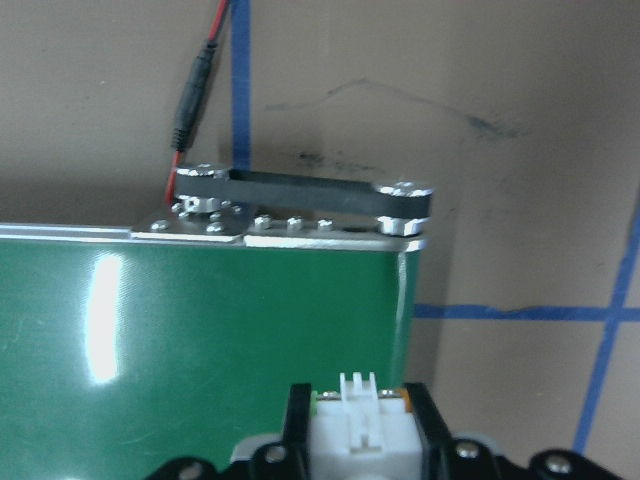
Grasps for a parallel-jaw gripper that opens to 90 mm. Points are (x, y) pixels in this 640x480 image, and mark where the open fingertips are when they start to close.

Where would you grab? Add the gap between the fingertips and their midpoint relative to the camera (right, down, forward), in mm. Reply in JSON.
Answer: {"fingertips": [[163, 85], [223, 111]], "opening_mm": 33, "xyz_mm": [-70, -75, 247]}

